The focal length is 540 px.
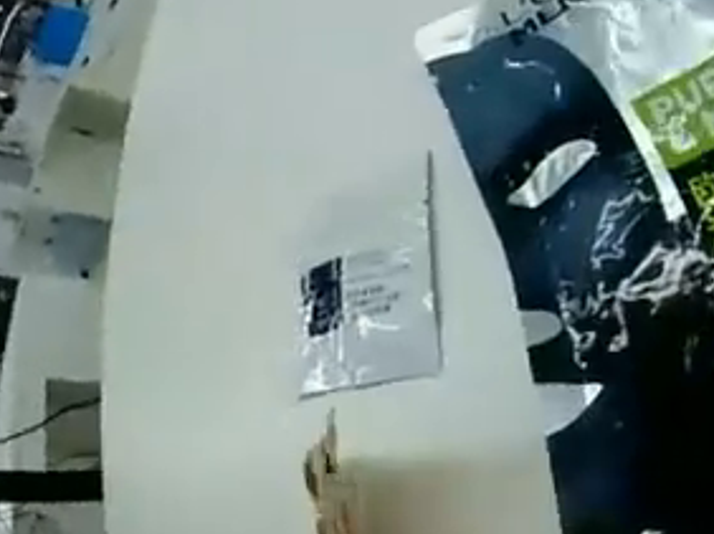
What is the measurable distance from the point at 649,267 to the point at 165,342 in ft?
0.86

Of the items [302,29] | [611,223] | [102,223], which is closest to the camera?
[611,223]

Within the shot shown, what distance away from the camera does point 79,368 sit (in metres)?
1.69

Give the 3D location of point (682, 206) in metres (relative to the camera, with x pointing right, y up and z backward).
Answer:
(0.060, 0.014, -0.087)

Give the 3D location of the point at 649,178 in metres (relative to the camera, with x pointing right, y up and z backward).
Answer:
(0.057, 0.020, -0.094)

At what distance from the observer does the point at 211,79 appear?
1.080ft

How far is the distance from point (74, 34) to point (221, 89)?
284.1 centimetres

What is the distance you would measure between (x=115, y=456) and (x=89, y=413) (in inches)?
64.60

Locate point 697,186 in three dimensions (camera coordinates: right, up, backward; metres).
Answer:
(0.063, 0.019, -0.086)

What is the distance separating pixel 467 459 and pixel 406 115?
105 millimetres

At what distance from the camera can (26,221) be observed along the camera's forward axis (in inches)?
139.86

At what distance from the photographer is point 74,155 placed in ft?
10.52

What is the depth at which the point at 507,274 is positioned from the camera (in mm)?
123

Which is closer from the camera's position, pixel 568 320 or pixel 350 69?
pixel 568 320

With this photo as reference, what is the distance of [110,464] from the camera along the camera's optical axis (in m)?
0.35

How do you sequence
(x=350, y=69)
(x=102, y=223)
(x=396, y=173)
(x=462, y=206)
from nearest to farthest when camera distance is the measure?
(x=462, y=206), (x=396, y=173), (x=350, y=69), (x=102, y=223)

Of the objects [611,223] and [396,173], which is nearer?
[611,223]

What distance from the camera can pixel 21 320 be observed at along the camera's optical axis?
5.327 ft

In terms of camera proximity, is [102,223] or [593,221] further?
[102,223]

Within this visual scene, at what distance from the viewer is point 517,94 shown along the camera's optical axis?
4.95 inches

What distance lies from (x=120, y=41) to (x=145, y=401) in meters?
2.58

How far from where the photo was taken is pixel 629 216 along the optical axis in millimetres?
96

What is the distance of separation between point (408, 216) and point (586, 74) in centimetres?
6.5
